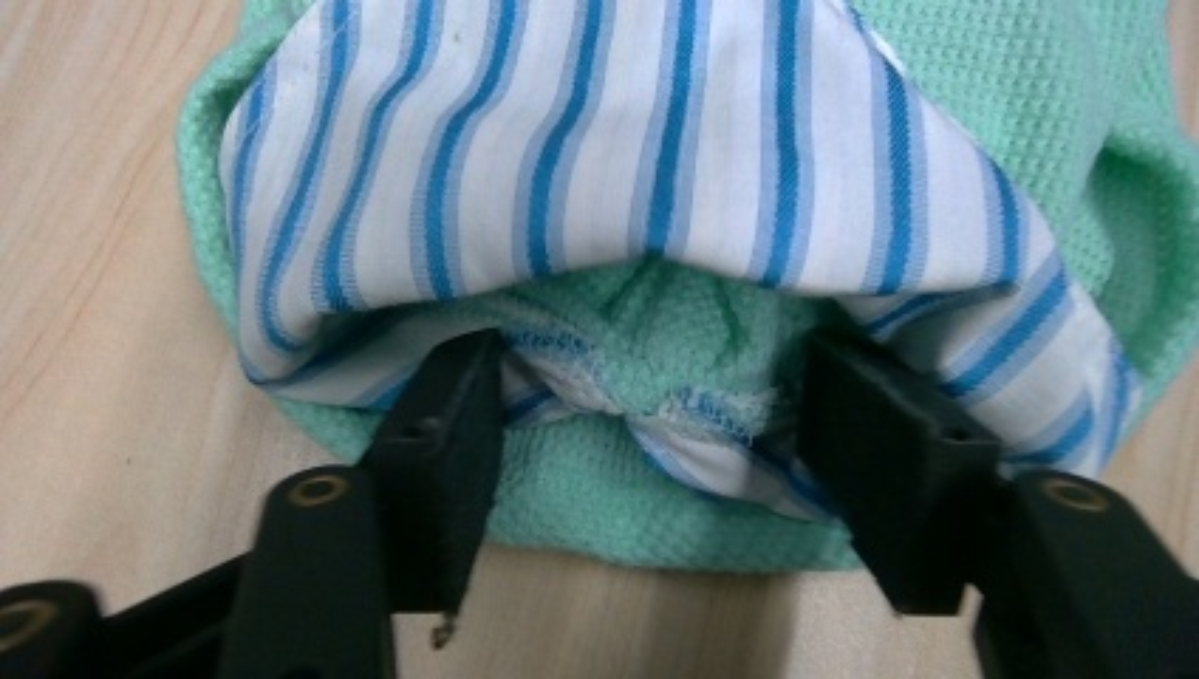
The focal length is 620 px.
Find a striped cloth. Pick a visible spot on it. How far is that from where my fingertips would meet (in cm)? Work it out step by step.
Where the fingertips would meet: at (651, 380), depth ≈ 11.4 cm
Striped cloth: at (476, 148), depth ≈ 7.9 cm
Forward = object depth − fingertip depth = 7.9 − 11.4 = -3.5 cm
Right of the fingertips ≈ -2.5 cm
Down from the fingertips ≈ -3.2 cm
Total distance = √(forward² + right² + down²) = √((-3.5)² + (-2.5)² + (-3.2)²) = 5.4 cm
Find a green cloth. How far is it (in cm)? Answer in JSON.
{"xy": [1047, 72], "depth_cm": 8.6}
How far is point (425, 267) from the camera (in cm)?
7.7
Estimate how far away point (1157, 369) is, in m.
0.110
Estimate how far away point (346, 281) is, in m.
0.078
